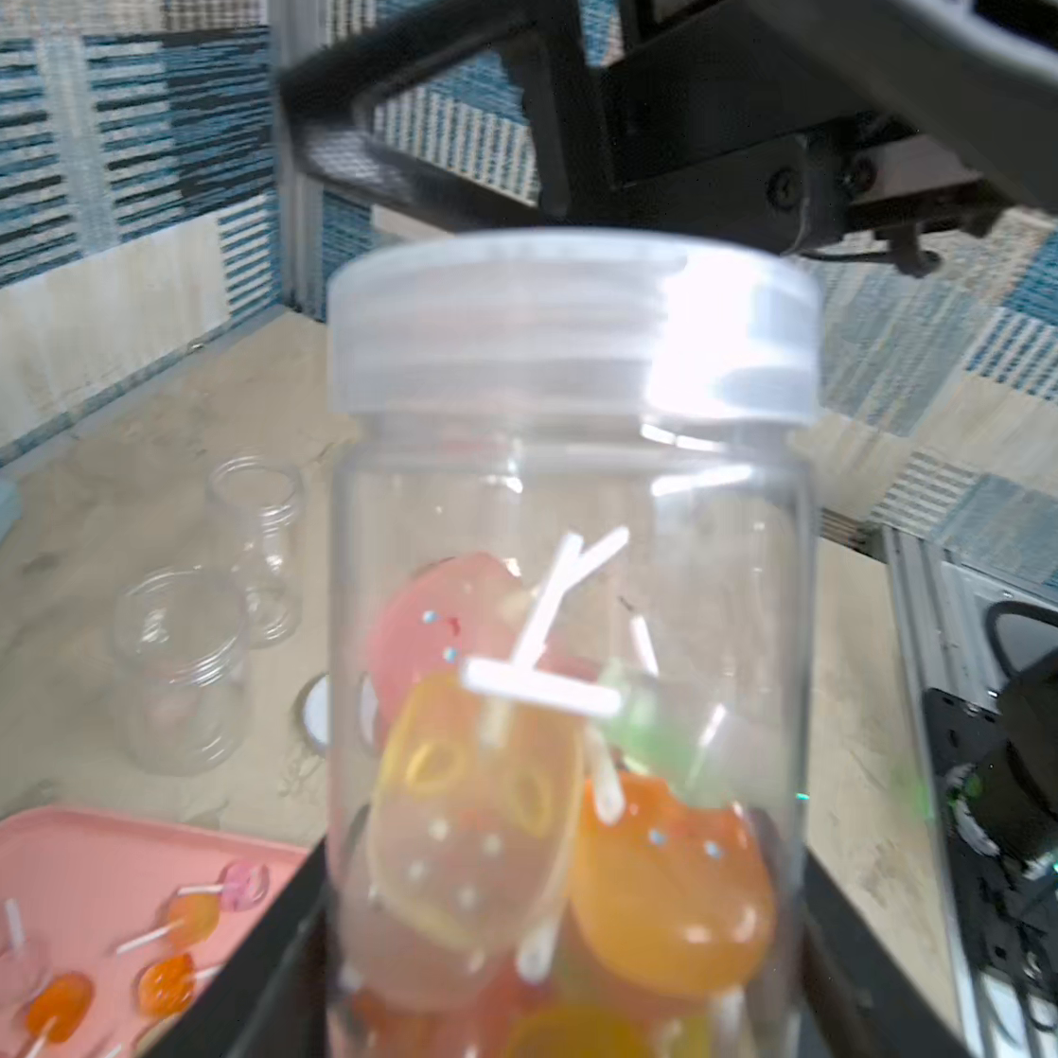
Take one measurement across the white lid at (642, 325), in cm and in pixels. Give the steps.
True size ≈ 5.1 cm
Edges: (330, 317), (818, 330)
Apparent size = sqrt((818 - 330)^2 + (330 - 317)^2) = 488 px
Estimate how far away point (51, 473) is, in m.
0.48
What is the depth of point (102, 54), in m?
0.47
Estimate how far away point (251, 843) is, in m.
0.33
